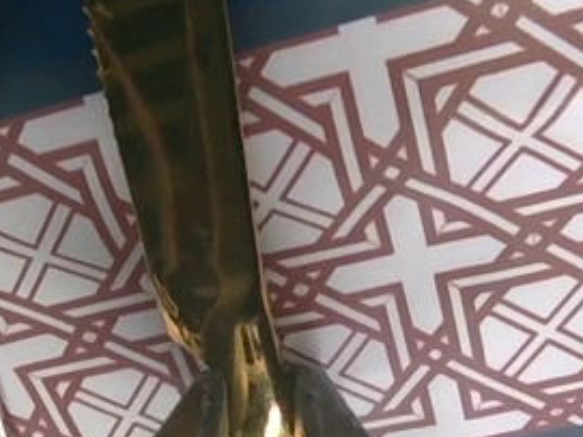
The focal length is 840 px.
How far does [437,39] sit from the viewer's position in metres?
0.12

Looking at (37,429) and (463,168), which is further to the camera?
(37,429)

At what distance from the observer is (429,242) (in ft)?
0.44

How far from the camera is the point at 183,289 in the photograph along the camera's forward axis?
0.422ft

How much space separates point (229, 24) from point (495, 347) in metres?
0.07

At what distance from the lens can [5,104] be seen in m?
0.12

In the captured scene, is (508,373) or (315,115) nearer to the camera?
(315,115)

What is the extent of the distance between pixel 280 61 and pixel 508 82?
0.03 meters

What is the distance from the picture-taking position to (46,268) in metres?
0.14

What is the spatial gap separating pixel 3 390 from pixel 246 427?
0.150ft

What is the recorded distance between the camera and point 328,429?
108 mm

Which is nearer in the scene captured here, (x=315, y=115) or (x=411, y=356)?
(x=315, y=115)

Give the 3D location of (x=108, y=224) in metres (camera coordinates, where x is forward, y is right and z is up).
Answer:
(0.132, -0.029, -0.001)

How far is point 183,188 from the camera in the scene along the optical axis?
11.9 centimetres

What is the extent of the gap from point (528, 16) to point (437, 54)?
0.042ft

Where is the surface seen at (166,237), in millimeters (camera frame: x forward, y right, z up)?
(124, -18, -3)

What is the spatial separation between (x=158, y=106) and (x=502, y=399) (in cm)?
8.2

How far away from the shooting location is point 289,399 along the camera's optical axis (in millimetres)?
144

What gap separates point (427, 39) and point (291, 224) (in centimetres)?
3.5

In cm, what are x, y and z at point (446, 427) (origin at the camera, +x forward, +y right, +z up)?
(15.4, 2.9, -3.9)

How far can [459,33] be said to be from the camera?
117mm
